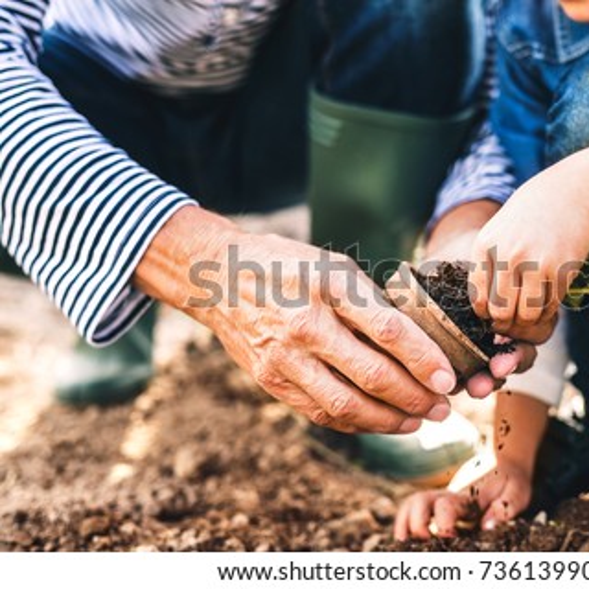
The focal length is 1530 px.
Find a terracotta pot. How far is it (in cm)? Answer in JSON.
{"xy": [435, 323], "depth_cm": 81.6}
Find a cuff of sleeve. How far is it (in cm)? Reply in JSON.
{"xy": [122, 288], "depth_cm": 89.9}
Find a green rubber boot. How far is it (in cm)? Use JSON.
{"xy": [380, 234], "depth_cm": 111.3}
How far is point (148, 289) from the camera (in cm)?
90.6
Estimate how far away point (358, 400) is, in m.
0.837
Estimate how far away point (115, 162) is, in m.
0.902
